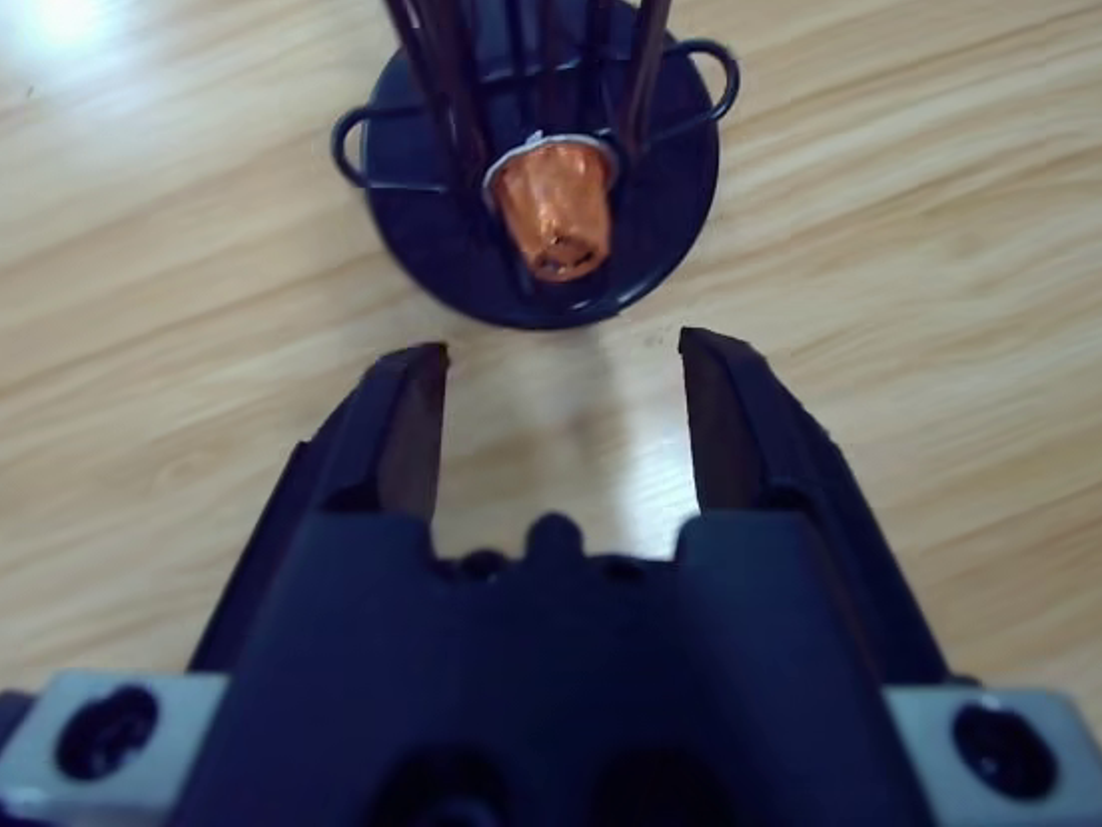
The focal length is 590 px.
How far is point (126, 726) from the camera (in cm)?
4.9
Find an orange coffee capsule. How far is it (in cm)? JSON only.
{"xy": [555, 214], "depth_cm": 14.8}
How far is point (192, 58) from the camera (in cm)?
19.6
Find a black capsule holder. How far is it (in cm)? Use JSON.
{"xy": [420, 218], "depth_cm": 18.2}
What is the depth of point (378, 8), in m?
0.197
